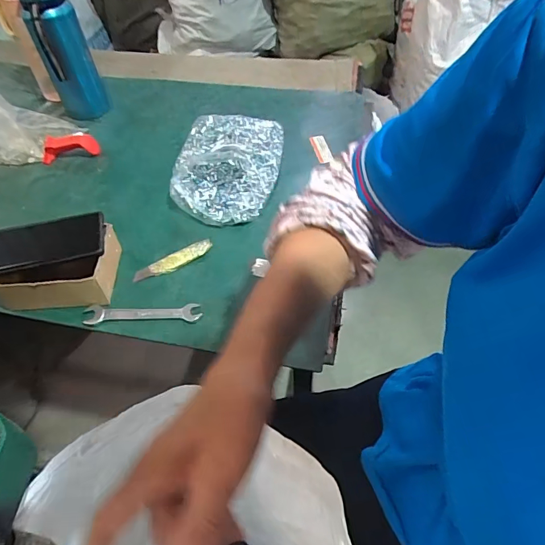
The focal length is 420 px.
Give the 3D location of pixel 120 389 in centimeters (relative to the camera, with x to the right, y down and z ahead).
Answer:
(-43.3, 33.5, 119.3)

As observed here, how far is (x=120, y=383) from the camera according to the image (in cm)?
119.6

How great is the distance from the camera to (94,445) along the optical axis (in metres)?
0.396

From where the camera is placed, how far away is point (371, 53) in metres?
1.495

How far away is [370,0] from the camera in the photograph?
1.372m

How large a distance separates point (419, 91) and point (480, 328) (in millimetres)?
1097

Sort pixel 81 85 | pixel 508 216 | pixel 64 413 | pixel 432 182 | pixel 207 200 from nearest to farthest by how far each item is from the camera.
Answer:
pixel 508 216
pixel 432 182
pixel 207 200
pixel 81 85
pixel 64 413

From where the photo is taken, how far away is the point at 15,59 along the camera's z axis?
0.752 m

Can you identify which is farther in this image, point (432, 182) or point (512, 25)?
point (432, 182)

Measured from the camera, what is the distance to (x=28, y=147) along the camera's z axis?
64.4cm

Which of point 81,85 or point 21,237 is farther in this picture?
point 81,85

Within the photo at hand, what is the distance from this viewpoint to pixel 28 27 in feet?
1.925

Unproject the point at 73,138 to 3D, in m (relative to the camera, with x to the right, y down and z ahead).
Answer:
(-0.307, -0.206, 0.645)

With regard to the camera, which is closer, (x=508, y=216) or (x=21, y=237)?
(x=508, y=216)

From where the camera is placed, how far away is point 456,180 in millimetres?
255

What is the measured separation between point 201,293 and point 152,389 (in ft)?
2.616

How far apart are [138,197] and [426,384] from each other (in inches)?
18.90

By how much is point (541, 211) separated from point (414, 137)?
4.07 inches

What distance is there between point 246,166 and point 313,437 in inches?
15.73

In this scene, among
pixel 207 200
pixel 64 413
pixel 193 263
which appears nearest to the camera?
pixel 193 263

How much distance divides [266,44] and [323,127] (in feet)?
3.634

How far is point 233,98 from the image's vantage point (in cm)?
79.0

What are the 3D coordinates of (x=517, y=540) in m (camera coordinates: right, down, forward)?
(0.150, 0.165, 0.257)
